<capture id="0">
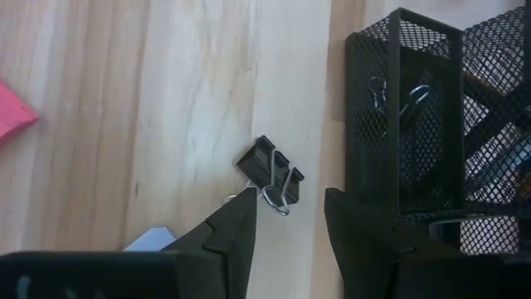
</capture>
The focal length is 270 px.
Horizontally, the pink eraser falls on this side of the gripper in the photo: left
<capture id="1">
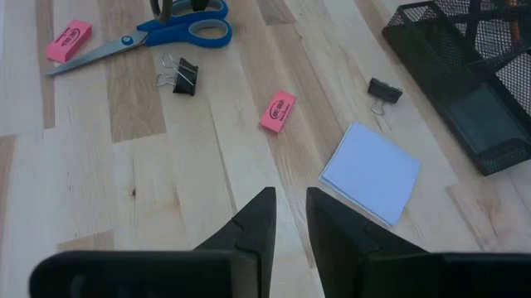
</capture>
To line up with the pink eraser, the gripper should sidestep left.
